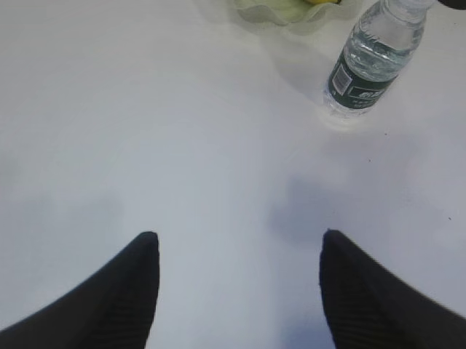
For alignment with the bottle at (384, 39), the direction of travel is right.
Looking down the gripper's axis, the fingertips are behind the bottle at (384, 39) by 9 in.
